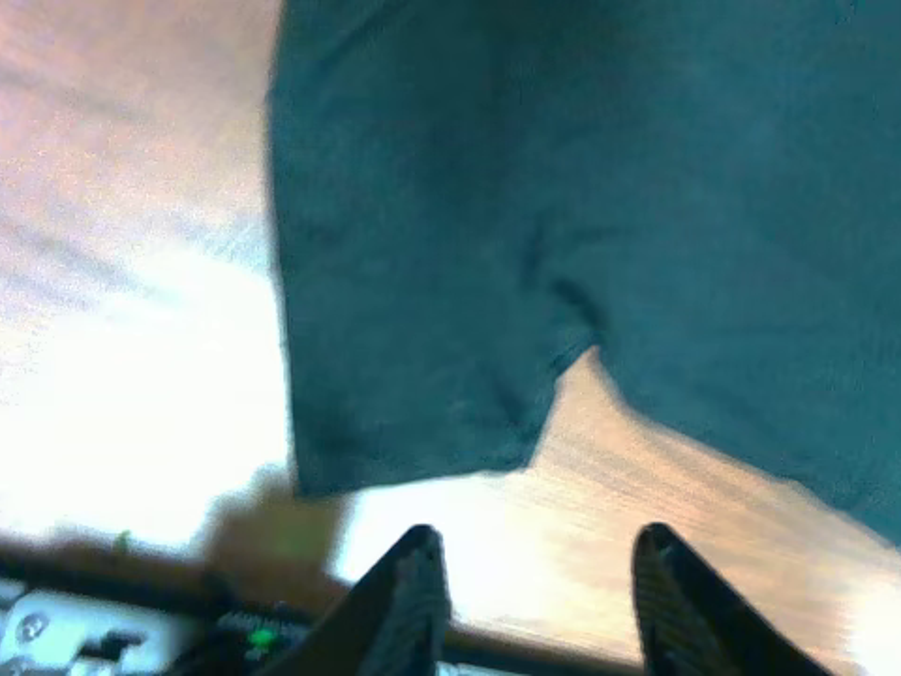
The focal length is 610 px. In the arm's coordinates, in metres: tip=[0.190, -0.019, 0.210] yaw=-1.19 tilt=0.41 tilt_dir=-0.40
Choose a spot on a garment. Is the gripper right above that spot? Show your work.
Garment: at (779, 196)
Where the gripper would land: (406, 333)
Error right in the picture ≈ 0.213 m
Error up in the picture ≈ 0.073 m
Picture right, in the arm's axes = (cos(yaw), sin(yaw)) = (cos(-1.19), sin(-1.19)) = (0.372, -0.928)
Picture up, in the arm's axes = (-sin(yaw), cos(yaw)) = (0.928, 0.372)
Move = error right · picture right + error up · picture up = 0.213 · (0.372, -0.928) + 0.073 · (0.928, 0.372) = (0.147, -0.171) m
Goal = tip + move = (0.190, -0.019) + (0.147, -0.171) = (0.337, -0.190) m
Distance to move = √(0.147² + (-0.171)²) = 0.225 m
Lined up (within 0.02 m)? 0.225 ≥ 0.02, so no
